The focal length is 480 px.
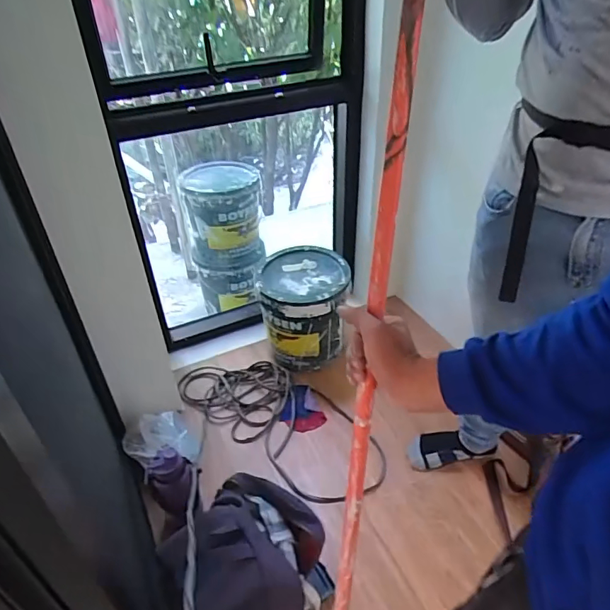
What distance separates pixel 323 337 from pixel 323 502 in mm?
516

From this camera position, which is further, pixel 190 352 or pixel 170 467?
pixel 190 352

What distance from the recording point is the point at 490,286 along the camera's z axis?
909 millimetres

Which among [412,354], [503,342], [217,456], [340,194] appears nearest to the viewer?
[503,342]

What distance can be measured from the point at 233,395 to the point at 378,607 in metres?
0.77

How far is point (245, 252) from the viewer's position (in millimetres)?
2043

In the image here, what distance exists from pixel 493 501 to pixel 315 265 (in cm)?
89.1

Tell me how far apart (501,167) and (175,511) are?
106.3cm

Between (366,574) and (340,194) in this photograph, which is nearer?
(366,574)

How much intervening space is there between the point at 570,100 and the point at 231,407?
1.28m

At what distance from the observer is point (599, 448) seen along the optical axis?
35.6 centimetres

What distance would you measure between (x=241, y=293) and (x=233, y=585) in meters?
1.50

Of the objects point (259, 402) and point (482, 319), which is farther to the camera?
point (259, 402)

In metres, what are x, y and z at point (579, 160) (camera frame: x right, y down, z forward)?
(0.375, -0.197, 0.657)

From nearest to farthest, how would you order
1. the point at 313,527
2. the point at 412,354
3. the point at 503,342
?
1. the point at 503,342
2. the point at 412,354
3. the point at 313,527

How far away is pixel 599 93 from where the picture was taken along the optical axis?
0.58m

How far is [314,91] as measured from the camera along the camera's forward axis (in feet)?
4.88

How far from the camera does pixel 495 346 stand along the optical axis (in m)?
0.43

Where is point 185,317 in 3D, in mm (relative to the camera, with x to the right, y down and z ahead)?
(-604, 63, 2432)

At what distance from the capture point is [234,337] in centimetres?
185.9

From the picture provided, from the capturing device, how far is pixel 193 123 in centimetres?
145.0

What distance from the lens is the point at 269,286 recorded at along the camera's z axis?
5.145 feet

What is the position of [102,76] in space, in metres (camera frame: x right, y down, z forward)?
(-0.615, -0.697, 1.463)
